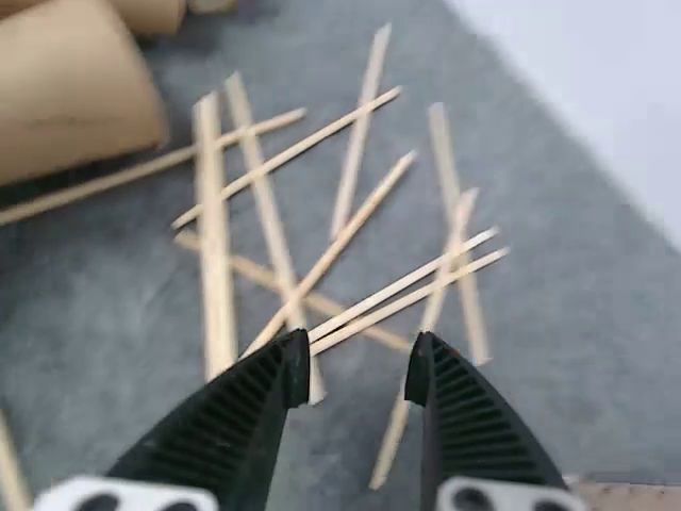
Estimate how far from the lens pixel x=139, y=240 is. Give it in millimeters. 233 mm
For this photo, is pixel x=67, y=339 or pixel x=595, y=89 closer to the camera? Pixel x=67, y=339
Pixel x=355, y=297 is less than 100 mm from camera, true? No
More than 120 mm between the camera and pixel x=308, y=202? Yes
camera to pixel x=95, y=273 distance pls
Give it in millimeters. 221 mm
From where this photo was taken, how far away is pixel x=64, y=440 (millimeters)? 198 mm
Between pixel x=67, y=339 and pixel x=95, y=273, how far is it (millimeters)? 31 mm
